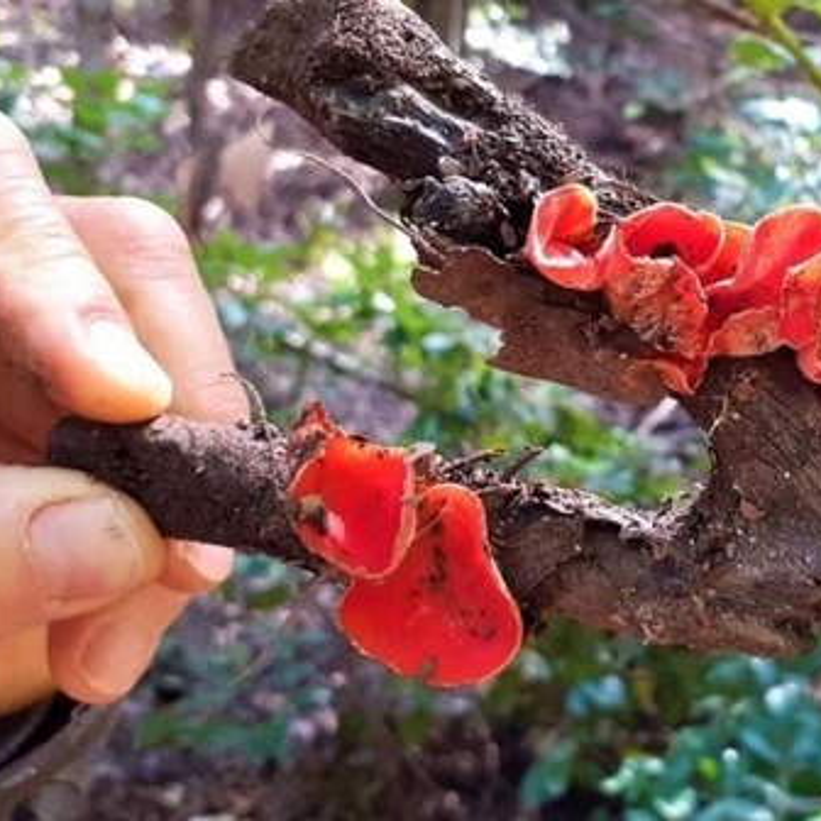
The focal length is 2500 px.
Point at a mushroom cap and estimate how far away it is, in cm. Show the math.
Pixel: (438, 599)
Edge pixels: (421, 680), (467, 489)
Apparent span = sqrt((467 - 421)**2 + (680 - 489)**2) = 196 px
Actual span ~ 3.1 cm
Distance = focal length * actual span / apparent span = 2500 * 3.1 / 196 = 39.5 cm
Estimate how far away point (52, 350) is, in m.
0.43
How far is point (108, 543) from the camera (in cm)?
41.6
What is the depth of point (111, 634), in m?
0.47
